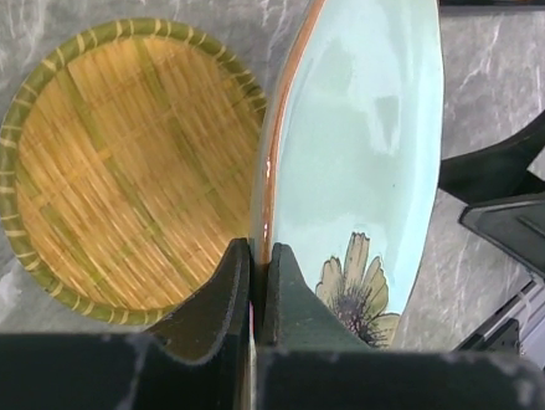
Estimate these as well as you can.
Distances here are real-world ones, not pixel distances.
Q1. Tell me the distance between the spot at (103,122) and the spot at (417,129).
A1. roughly 17.2 cm

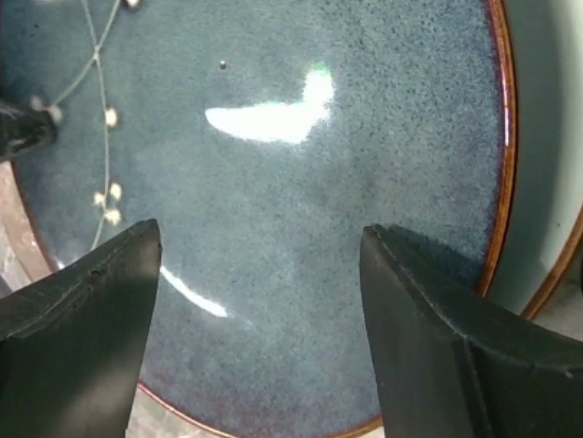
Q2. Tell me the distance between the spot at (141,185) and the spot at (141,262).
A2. roughly 9.4 cm

